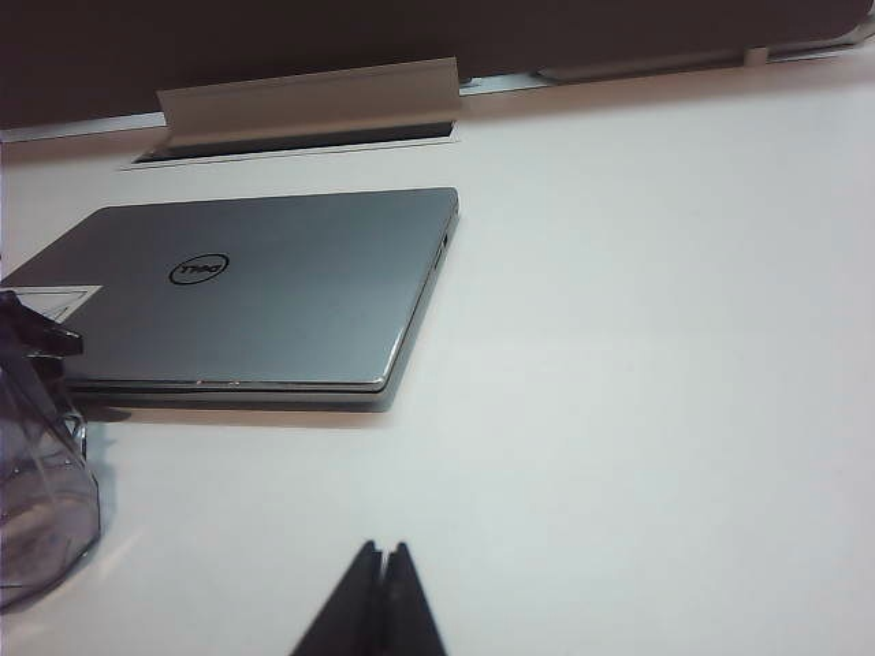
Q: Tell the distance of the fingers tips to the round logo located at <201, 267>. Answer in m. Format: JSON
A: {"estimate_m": 0.376}
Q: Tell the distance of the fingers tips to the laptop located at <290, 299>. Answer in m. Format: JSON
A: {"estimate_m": 0.297}
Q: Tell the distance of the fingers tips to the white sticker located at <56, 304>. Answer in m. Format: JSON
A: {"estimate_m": 0.407}
